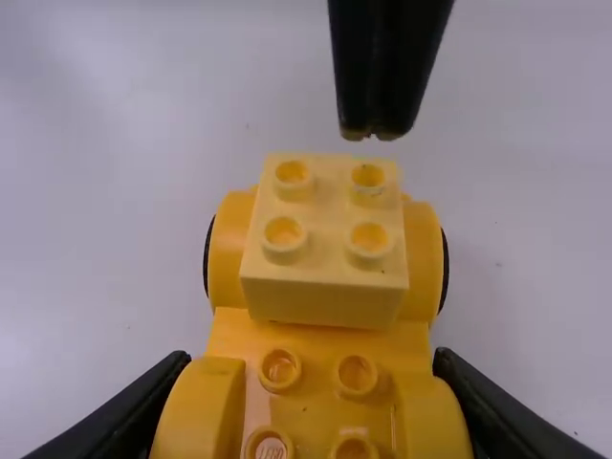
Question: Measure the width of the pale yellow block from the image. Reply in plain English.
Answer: 3.2 centimeters wide.

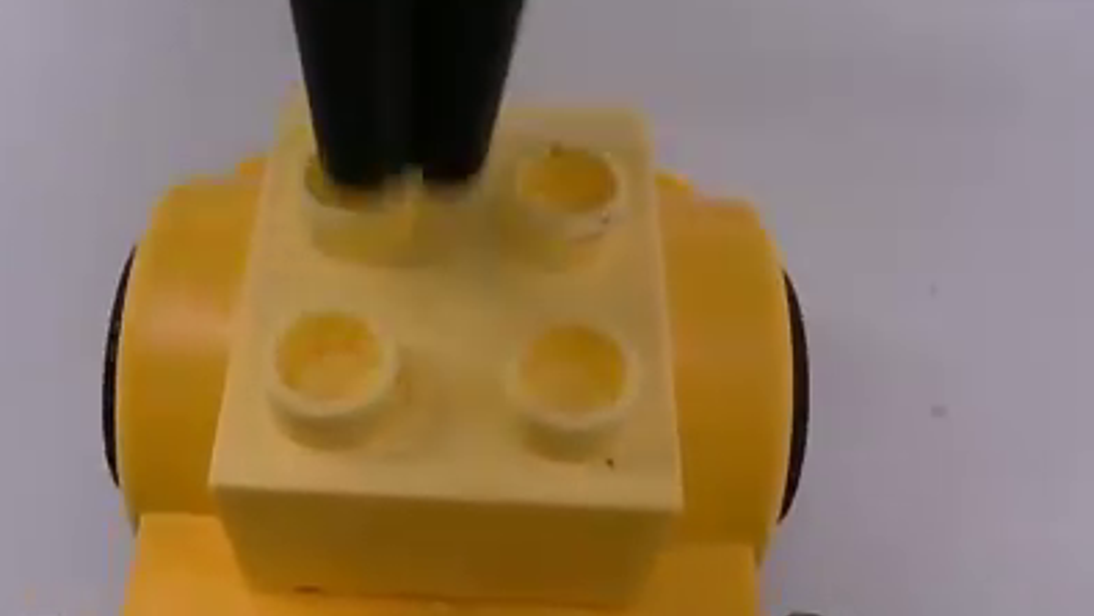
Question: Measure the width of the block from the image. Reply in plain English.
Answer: 3.1 centimeters wide.

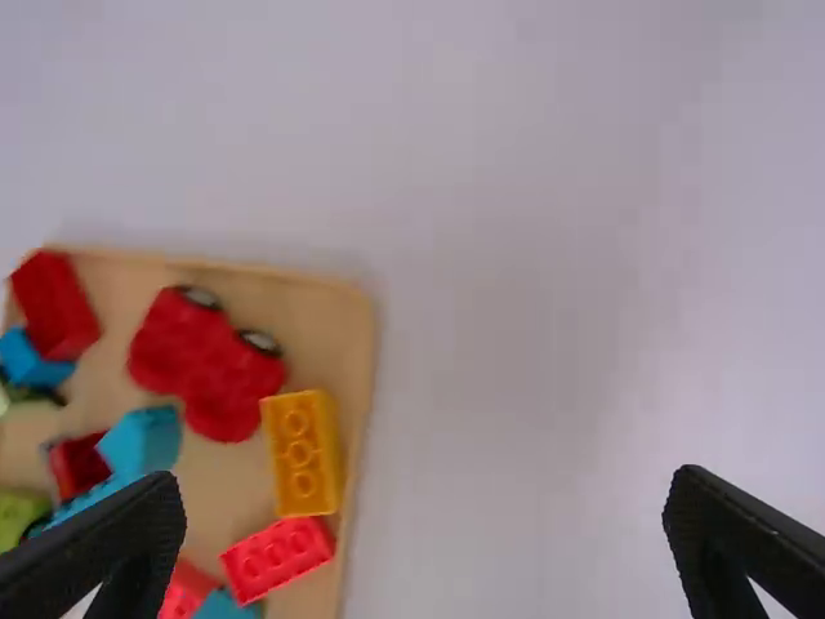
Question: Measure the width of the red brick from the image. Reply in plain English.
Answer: 3.2 centimeters wide.

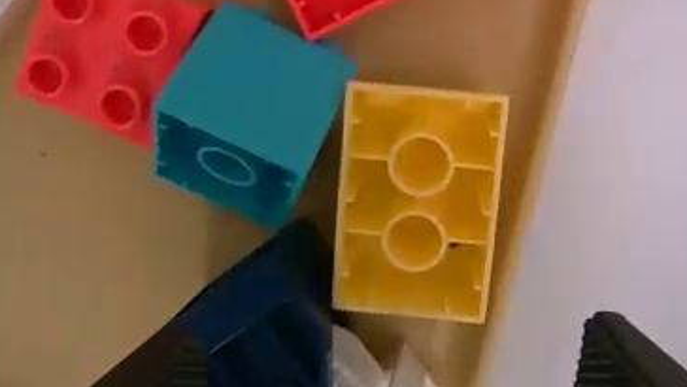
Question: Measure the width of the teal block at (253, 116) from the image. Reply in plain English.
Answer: 3.2 centimeters wide.

